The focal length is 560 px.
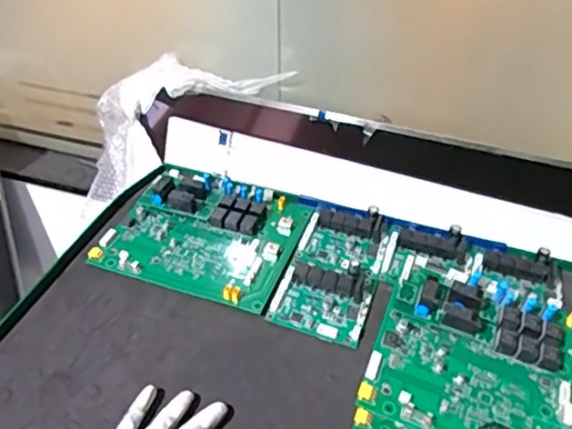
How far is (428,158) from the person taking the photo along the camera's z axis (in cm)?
93.8

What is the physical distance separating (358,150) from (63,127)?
1149 millimetres

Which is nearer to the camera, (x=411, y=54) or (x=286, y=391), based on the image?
(x=286, y=391)

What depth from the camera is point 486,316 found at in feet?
1.672

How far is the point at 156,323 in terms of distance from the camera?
21.58 inches

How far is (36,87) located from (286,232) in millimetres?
1193

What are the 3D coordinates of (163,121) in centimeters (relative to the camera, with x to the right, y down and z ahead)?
(-23.8, -18.1, 108.7)

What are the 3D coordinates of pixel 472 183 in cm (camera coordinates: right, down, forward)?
(31.5, -5.3, 93.7)

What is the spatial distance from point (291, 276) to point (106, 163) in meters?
0.668

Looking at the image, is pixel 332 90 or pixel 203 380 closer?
pixel 203 380

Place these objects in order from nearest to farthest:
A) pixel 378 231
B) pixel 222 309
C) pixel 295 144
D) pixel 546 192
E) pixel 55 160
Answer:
pixel 222 309
pixel 378 231
pixel 546 192
pixel 295 144
pixel 55 160

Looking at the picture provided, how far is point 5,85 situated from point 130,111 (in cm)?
56.5

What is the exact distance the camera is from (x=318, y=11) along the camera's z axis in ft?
3.140

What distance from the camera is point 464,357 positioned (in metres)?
0.490

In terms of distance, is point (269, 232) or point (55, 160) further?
point (55, 160)

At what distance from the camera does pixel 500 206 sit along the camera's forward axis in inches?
37.67

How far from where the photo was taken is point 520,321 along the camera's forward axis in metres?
0.512

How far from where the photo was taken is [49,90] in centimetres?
158.4

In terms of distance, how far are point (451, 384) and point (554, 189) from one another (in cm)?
56.2

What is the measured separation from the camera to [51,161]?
4.184ft

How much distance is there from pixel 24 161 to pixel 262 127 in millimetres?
665

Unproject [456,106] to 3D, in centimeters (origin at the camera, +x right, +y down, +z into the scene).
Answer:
(30.0, -19.0, 98.1)

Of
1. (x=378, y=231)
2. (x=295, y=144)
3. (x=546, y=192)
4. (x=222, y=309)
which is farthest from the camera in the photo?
(x=295, y=144)
